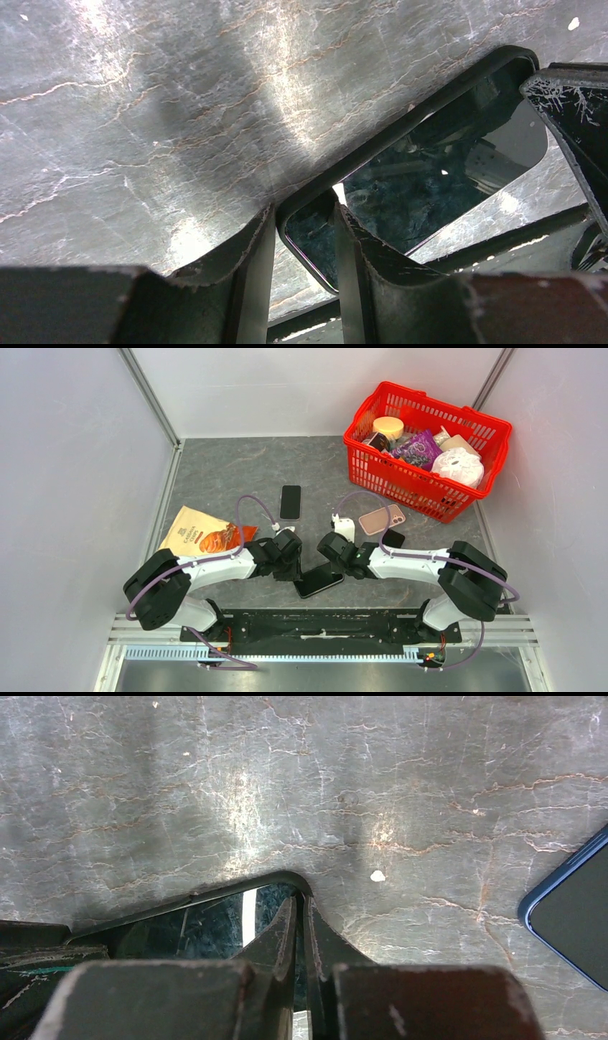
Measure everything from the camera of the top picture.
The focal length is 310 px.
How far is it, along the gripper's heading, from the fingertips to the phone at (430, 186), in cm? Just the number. 1.8
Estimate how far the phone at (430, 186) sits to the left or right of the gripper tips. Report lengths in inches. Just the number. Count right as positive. +2.6
